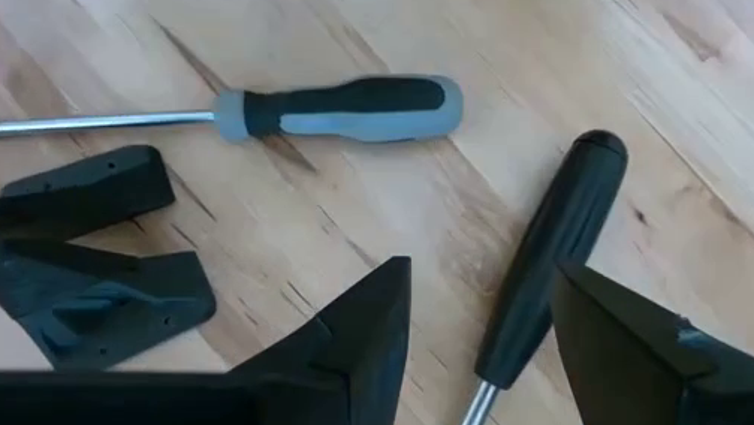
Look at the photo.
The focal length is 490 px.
**Before grasping the grey-handled screwdriver near (331,108), what lateral and vertical alignment move is needed? (Unit: cm) Answer in a sentence.**
Translate 5.4 cm to the left and 1.8 cm up.

**Depth estimate for the grey-handled screwdriver near (331,108), please. (Unit: cm) Tell me briefly.**
Around 19.6 cm.

